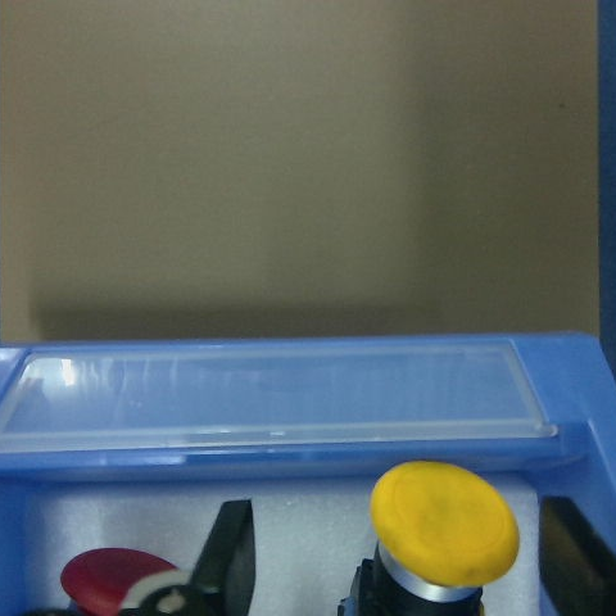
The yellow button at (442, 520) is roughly 0.04 m across.
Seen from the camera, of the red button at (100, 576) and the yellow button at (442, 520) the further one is the red button.
